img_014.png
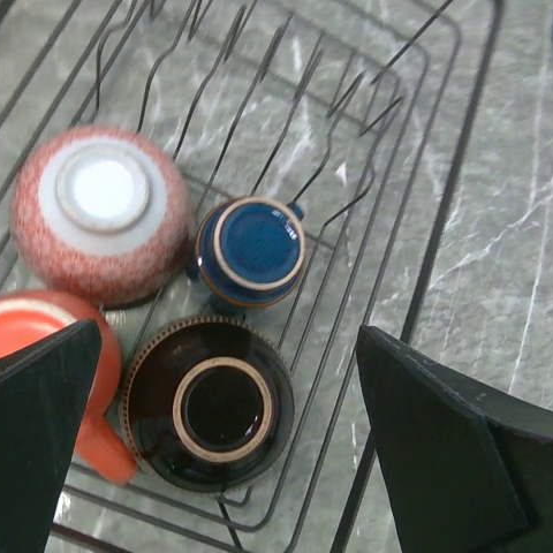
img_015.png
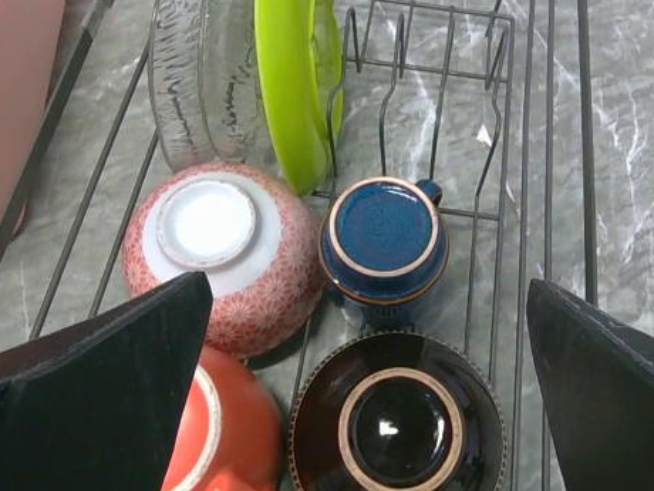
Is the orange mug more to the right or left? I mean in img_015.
left
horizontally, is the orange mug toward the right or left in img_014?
left
